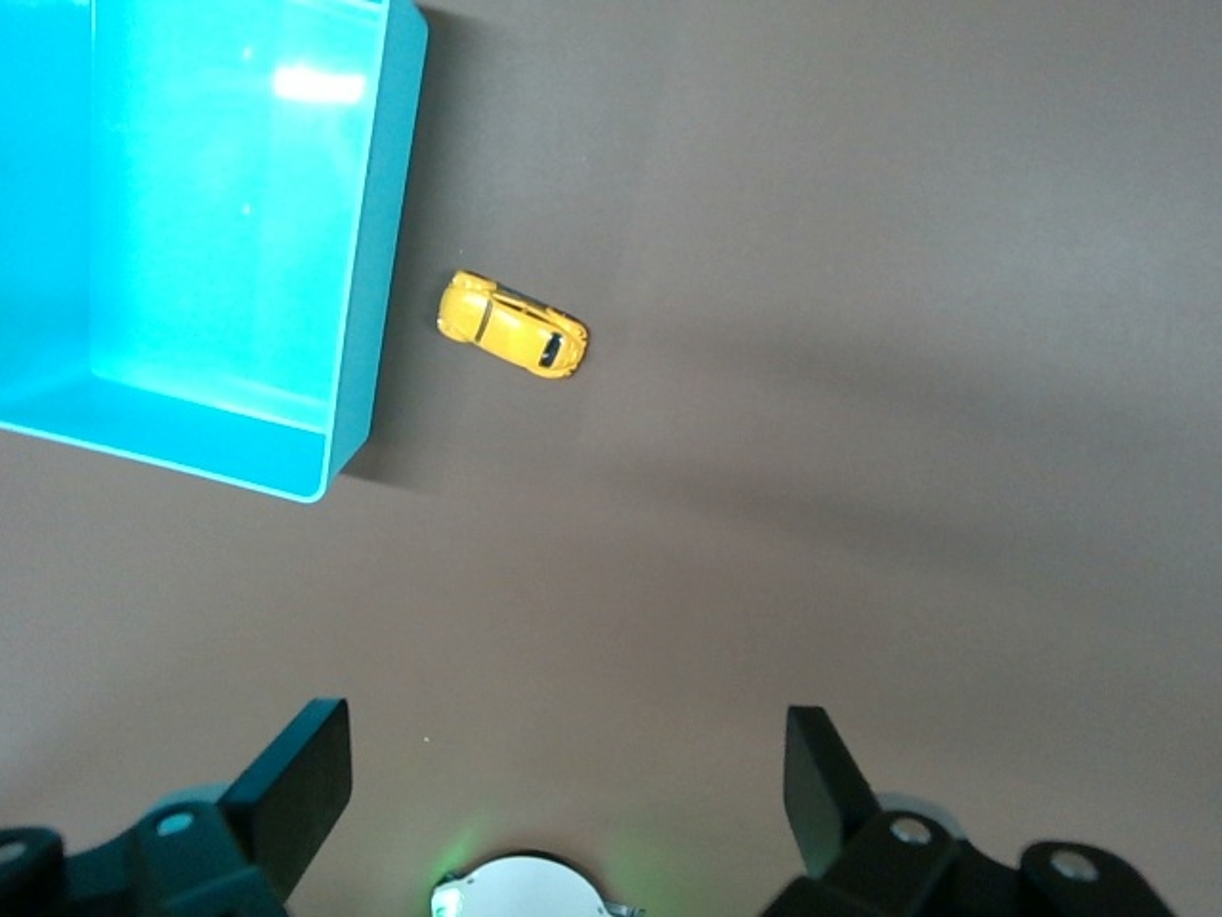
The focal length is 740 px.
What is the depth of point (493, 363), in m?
0.547
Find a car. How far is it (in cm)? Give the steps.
Location: (531, 335)
Edges: (442, 296), (582, 356)
Size in the image = sqrt((582 - 442)^2 + (356 - 296)^2) = 152 px
True size ≈ 10.5 cm
Depth = focal length * true size / size in the image = 740 * 10.5 / 152 = 51.1 cm
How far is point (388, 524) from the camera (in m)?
0.591
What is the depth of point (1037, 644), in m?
0.595
